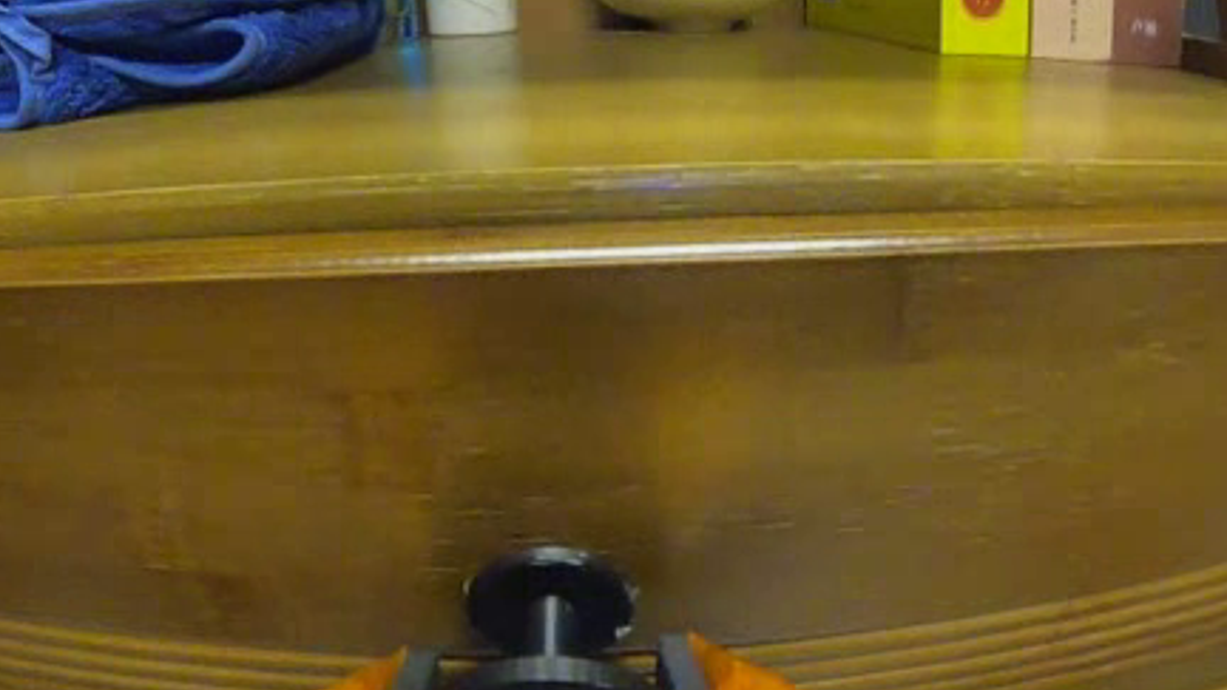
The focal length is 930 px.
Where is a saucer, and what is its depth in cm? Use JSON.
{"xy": [668, 7], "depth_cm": 39.8}
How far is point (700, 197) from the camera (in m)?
0.141
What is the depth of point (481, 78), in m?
0.259
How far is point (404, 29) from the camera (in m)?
0.431
